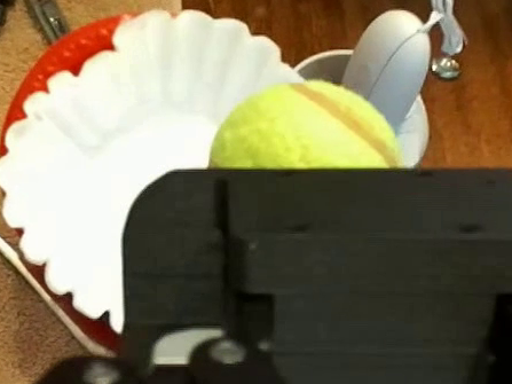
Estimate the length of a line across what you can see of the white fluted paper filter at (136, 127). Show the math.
Real size ≈ 14.3 cm
Endpoints: (38, 264), (215, 18)
Size in pixels = √((215 − 38)² + (264 − 18)²) = 303 px
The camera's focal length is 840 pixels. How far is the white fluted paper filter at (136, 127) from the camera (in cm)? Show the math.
Distance = focal length × real size / size in pixels = 840 × 14.3 / 303 = 39.6 cm
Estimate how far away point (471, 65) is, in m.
0.550
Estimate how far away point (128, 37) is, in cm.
39.3
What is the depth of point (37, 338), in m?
0.448
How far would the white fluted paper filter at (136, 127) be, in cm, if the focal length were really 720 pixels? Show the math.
Distance = focal length × real size / size in pixels = 720 × 14.3 / 303 = 34.0 cm
